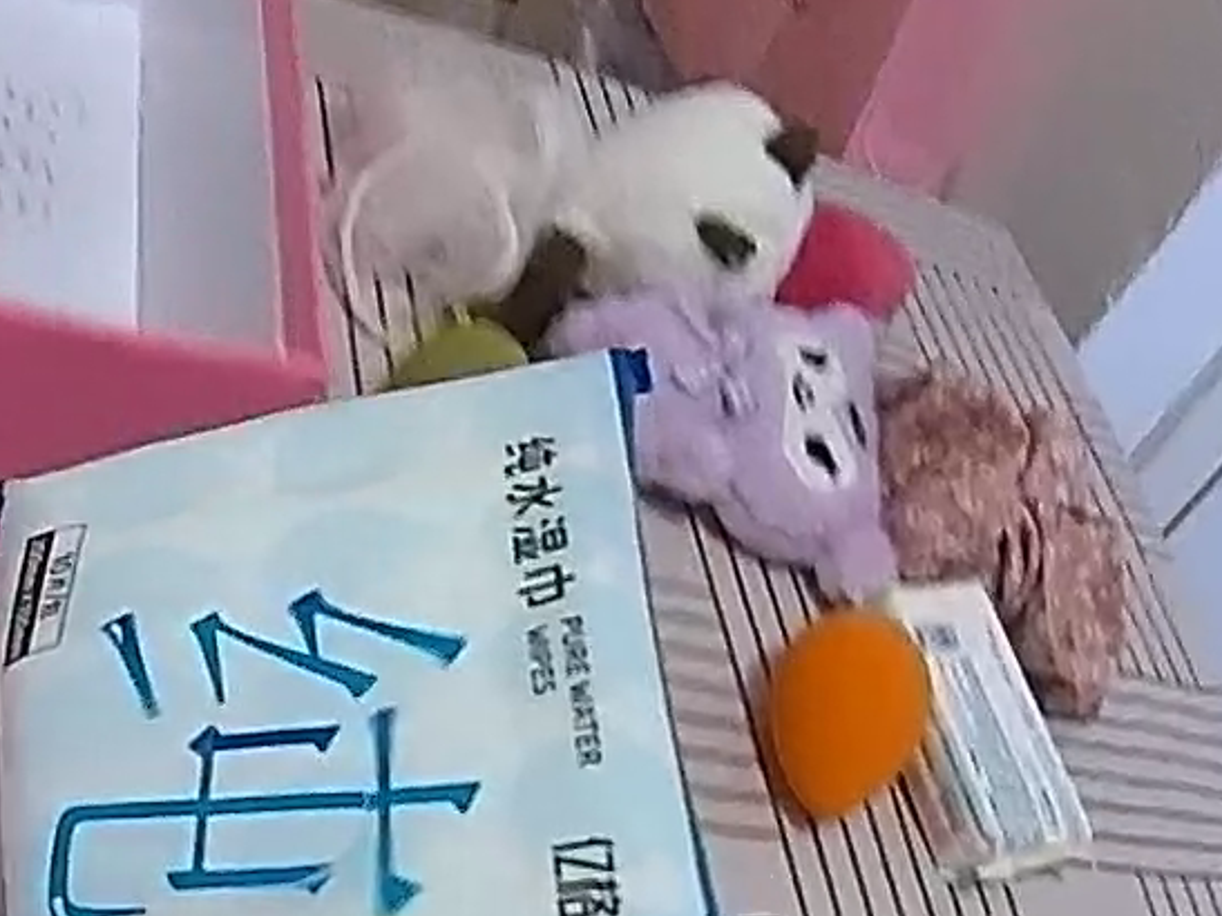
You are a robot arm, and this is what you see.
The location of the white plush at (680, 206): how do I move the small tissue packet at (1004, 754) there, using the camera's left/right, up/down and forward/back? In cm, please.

Left by 7 cm / up by 15 cm / forward by 6 cm.

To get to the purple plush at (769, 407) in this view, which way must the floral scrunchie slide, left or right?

Left.

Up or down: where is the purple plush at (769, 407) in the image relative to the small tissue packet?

Up.

